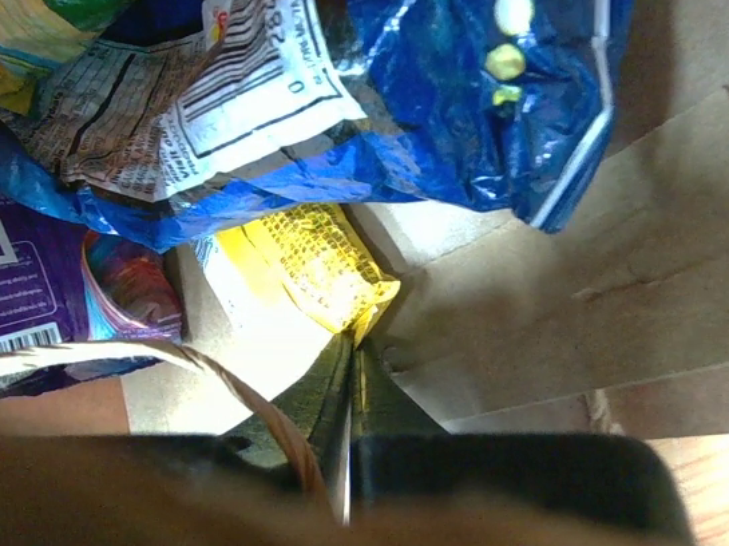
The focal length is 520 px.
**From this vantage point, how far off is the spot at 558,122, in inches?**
About 3.3 inches

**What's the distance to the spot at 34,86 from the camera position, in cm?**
About 17.3 centimeters

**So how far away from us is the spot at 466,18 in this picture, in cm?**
About 8.1 centimeters

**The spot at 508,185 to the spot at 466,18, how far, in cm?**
About 2.8 centimeters

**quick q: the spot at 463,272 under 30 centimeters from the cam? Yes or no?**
Yes

